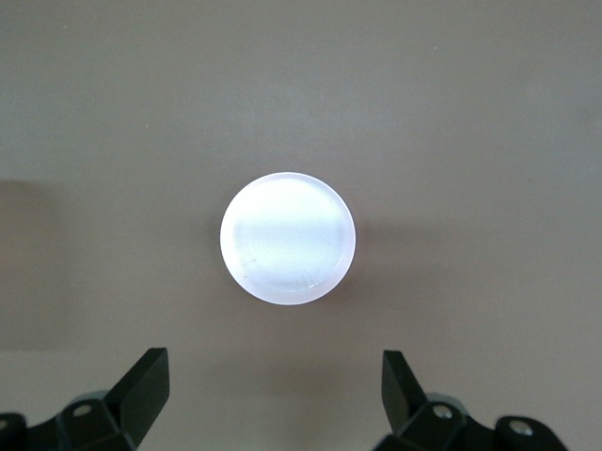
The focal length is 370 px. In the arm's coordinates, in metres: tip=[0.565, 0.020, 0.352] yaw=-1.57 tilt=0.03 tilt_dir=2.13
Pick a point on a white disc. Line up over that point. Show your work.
White disc: at (287, 237)
Going straight down, the gripper lands at: (299, 237)
Offset right in the picture ≈ -0.016 m
Offset up in the picture ≈ 0.000 m
Picture right, in the arm's axes = (cos(yaw), sin(yaw)) = (cos(-1.57), sin(-1.57)) = (0.001, -1.000)
Picture up, in the arm's axes = (-sin(yaw), cos(yaw)) = (1.000, 0.001)
Move = offset right × picture right + offset up × picture up = -0.016 × (0.001, -1.000) + 0.000 × (1.000, 0.001) = (0.000, 0.016) m
Target = tip + move = (0.565, 0.020) + (0.000, 0.016) = (0.565, 0.036) m
Distance to move = √(0.000² + 0.016²) = 0.016 m
Already lined up (within 0.02 m)? 0.016 < 0.02, so yes
